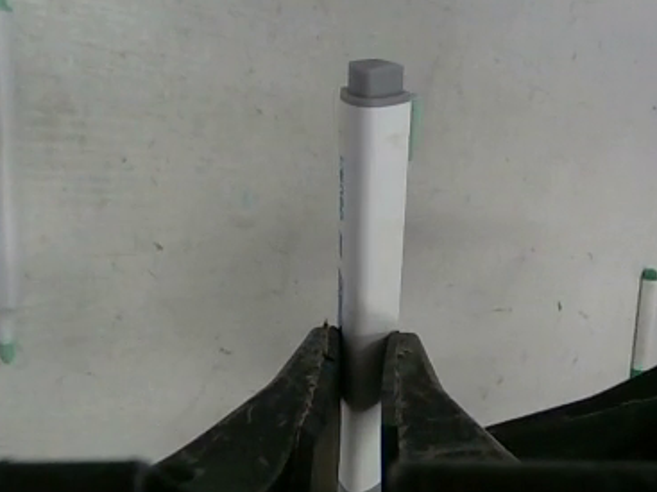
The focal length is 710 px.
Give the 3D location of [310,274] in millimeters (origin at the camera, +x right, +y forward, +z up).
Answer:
(-7, 315, -13)

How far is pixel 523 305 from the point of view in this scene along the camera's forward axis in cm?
44.4

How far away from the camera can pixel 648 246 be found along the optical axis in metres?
0.56

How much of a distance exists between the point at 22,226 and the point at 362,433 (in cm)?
13.9

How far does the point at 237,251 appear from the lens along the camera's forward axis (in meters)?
0.29

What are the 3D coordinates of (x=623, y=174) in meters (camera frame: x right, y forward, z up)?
(0.215, 0.494, 0.052)

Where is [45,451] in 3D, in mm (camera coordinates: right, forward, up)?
(-98, 252, -72)

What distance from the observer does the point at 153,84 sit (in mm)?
246

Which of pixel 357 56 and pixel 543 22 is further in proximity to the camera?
pixel 543 22

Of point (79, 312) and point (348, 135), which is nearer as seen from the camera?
point (348, 135)

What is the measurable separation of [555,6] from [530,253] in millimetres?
147

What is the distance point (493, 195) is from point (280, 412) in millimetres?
317

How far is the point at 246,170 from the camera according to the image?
279mm

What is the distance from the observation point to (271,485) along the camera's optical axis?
67 mm

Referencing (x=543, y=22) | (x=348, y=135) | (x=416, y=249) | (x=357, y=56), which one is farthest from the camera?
(x=543, y=22)

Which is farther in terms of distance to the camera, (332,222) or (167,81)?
(332,222)

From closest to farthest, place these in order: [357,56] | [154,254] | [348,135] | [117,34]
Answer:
[348,135]
[117,34]
[154,254]
[357,56]

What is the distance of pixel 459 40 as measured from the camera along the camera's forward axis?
343mm

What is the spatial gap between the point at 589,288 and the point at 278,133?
1.029 ft

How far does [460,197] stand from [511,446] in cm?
18.0

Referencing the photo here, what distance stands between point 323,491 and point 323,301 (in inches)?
9.25

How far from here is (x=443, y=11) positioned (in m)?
0.33

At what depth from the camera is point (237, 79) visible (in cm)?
26.7
